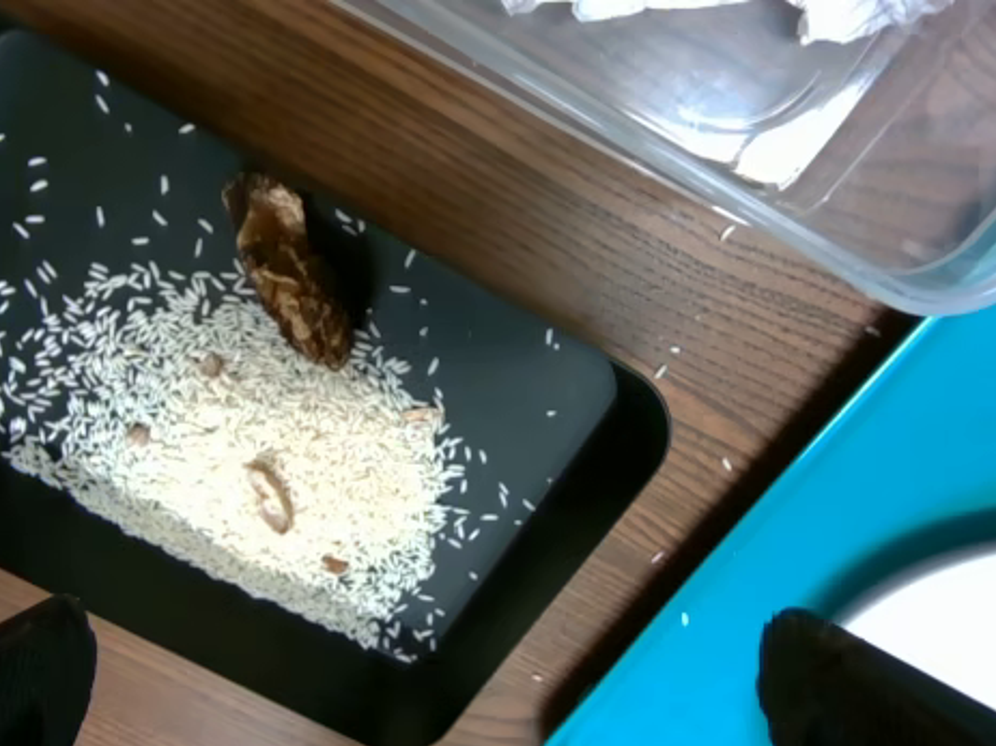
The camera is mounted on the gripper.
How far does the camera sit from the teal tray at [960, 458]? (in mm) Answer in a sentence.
The camera is 253mm from the teal tray at [960, 458].

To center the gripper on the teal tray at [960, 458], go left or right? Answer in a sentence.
That's right.

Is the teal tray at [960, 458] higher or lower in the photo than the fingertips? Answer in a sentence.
The teal tray at [960, 458] is higher in the photo.

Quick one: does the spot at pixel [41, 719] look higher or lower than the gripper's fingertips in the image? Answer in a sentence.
In the image, the spot at pixel [41, 719] appears lower than the gripper's fingertips.

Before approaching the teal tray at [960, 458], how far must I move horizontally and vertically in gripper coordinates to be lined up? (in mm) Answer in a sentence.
The sideways and vertical offset from the gripper's axis to the teal tray at [960, 458] is 194mm to the right and 62mm down.

